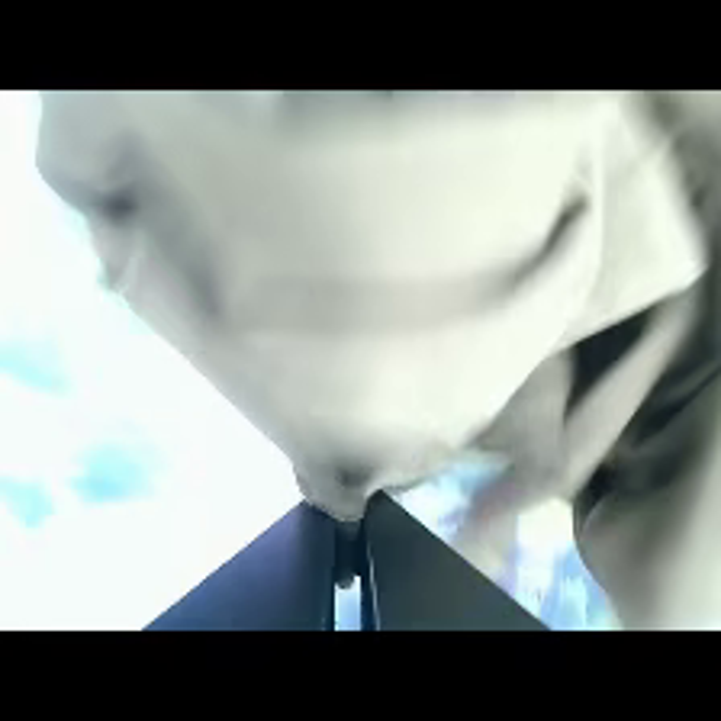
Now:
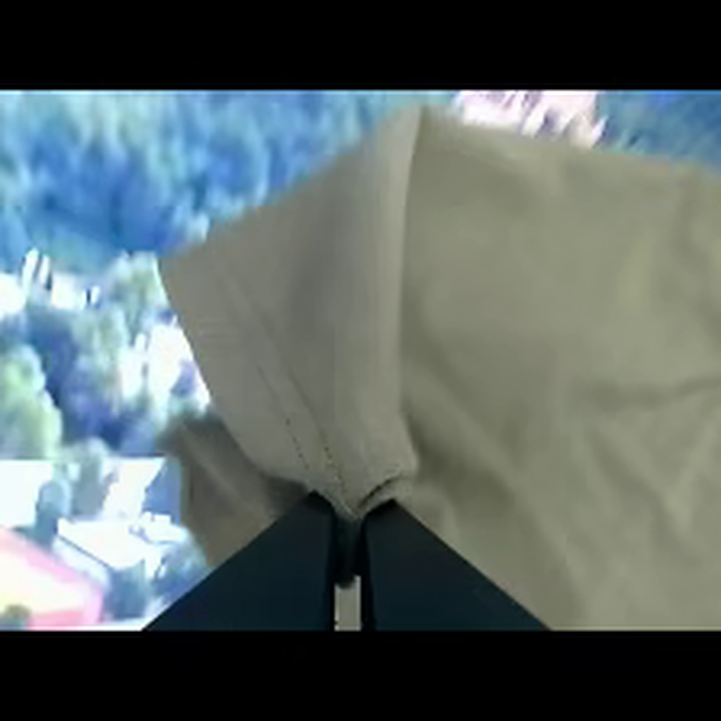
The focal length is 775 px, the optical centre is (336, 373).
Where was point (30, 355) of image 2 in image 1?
out of view
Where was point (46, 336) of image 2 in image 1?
out of view
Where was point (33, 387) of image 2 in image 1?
out of view
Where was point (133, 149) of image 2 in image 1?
out of view
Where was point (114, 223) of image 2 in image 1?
out of view
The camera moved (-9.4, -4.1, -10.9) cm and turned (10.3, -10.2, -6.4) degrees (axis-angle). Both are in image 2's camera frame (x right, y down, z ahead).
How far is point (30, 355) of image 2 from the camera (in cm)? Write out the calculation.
Match in image 1: out of view, so can't triangulate
Depth by eye ≈ 26.5 cm
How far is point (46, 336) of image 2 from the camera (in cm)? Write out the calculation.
Match in image 1: out of view, so can't triangulate
Depth by eye ≈ 26.7 cm
